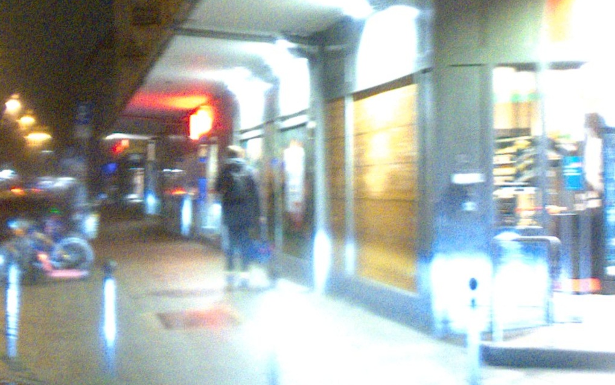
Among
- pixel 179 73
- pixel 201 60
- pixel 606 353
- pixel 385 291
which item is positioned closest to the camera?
pixel 606 353

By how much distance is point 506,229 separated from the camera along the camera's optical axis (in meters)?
9.20

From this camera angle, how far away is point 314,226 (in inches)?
529

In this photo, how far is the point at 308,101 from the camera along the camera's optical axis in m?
13.8

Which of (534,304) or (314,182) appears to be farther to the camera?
(314,182)

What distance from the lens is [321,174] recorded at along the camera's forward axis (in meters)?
13.1

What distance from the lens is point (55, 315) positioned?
1195 cm

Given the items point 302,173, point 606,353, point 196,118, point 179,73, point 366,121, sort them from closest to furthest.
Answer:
point 606,353 → point 366,121 → point 302,173 → point 179,73 → point 196,118

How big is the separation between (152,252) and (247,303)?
35.5ft

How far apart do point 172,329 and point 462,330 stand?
3173 mm

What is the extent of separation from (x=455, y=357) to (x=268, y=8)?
187 inches

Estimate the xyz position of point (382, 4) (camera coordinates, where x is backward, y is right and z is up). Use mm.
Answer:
(-10695, 813, 1952)

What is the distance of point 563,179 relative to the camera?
912 cm

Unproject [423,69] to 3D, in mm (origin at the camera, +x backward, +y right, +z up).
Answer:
(-9526, 1116, 1135)

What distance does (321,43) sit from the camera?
520 inches

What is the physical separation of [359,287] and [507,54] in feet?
12.4

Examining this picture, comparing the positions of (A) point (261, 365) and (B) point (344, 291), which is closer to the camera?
(A) point (261, 365)

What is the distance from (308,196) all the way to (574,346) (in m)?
6.17

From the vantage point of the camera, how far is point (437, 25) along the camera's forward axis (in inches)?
364

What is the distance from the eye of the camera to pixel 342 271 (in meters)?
12.7

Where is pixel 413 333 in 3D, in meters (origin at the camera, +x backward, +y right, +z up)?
(-9.74, 1.04, -1.32)

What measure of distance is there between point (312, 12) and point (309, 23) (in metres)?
0.66
